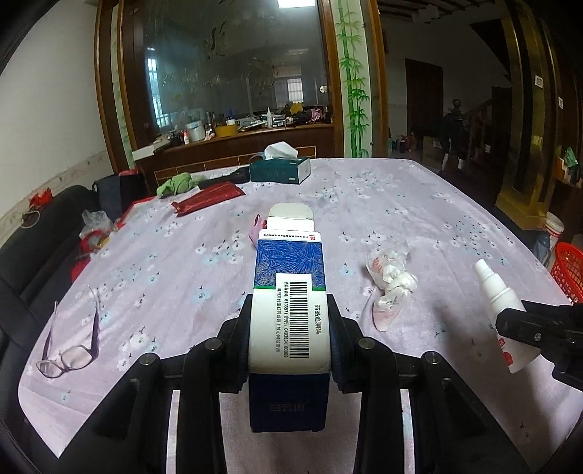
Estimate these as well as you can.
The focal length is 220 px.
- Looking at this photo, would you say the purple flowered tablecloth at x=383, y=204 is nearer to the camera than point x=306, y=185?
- yes
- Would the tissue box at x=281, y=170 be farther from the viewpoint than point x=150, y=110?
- no
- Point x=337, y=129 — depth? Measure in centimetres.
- 103 centimetres
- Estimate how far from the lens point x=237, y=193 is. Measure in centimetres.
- 52 centimetres
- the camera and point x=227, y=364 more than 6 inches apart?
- no
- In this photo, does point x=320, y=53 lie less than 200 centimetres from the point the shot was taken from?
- yes
